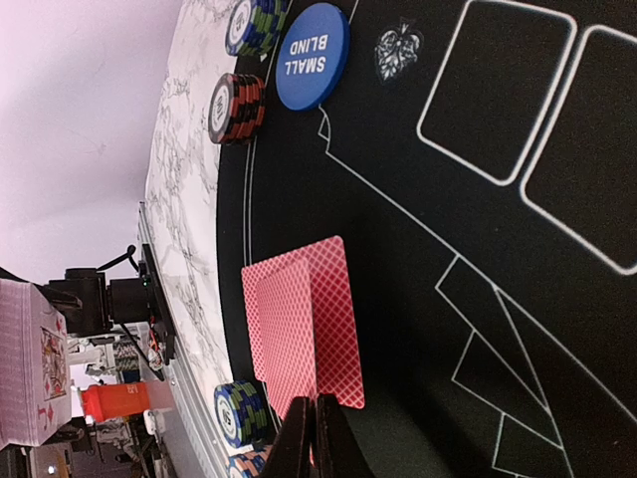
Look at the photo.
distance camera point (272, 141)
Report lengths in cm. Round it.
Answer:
16
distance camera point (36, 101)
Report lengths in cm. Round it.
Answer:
39
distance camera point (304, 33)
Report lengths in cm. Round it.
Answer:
13
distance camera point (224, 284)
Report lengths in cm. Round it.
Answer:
21
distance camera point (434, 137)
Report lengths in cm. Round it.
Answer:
9
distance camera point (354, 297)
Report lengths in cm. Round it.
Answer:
12
